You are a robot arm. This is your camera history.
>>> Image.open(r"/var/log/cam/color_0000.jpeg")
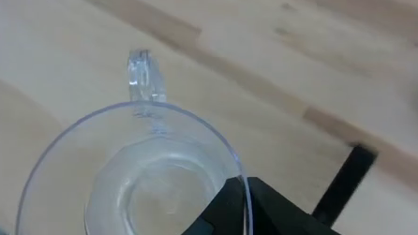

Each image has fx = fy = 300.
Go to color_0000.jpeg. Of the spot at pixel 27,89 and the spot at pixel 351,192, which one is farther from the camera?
The spot at pixel 27,89
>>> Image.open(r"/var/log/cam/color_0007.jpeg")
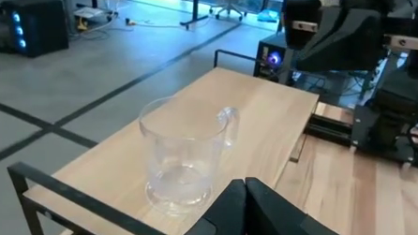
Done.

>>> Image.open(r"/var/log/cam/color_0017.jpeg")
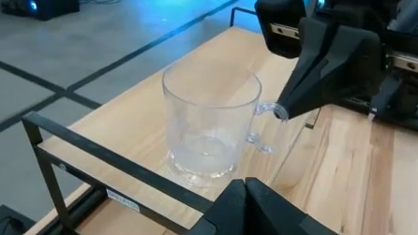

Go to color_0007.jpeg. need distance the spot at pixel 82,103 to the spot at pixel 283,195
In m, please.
2.185 m
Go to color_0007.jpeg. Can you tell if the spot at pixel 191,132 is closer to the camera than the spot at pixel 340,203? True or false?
True
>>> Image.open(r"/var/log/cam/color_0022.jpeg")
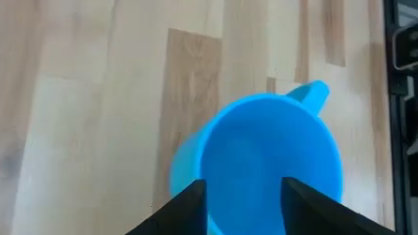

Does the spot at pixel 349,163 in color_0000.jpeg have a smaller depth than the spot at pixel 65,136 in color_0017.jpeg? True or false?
True
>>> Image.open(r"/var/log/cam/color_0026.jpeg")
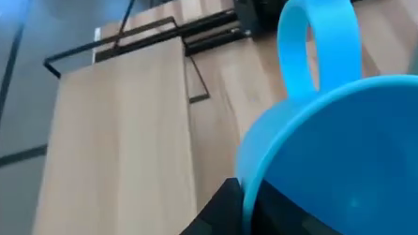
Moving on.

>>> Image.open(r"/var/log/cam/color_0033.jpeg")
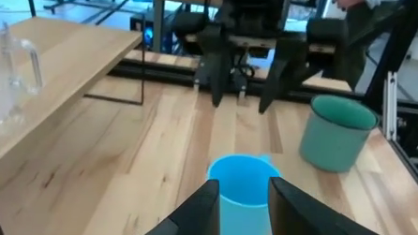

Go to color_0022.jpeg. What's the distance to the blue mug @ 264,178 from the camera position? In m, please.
0.205 m
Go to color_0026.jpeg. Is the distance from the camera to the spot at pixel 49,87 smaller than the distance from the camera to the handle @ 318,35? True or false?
False
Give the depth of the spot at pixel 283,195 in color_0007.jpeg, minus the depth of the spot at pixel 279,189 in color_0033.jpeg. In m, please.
0.414 m
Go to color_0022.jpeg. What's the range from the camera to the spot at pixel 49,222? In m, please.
0.194 m
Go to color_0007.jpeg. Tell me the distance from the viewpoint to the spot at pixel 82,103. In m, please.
2.377 m
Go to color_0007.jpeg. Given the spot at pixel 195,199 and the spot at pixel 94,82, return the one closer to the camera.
The spot at pixel 195,199
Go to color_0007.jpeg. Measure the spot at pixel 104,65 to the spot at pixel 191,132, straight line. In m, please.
2.921 m
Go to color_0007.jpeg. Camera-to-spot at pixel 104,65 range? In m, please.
3.066 m
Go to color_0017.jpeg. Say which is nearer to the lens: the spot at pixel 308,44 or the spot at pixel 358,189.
The spot at pixel 308,44
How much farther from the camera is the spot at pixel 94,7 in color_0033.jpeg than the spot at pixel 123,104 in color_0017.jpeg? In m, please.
3.790 m
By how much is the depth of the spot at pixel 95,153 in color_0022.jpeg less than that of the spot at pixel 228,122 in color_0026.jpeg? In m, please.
0.302 m
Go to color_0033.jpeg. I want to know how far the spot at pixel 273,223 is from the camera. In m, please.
0.096 m
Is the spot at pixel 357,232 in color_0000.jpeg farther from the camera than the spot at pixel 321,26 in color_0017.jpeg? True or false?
True
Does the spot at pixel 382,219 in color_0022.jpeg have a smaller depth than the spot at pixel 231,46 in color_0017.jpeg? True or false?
True
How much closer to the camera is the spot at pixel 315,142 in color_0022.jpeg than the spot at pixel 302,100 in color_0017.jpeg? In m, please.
0.048 m
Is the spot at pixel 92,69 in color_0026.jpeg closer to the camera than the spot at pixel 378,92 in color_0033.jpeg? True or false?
True
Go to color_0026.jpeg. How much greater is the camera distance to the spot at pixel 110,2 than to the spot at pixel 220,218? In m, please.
2.300 m
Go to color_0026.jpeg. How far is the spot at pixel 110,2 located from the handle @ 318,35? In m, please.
2.551 m
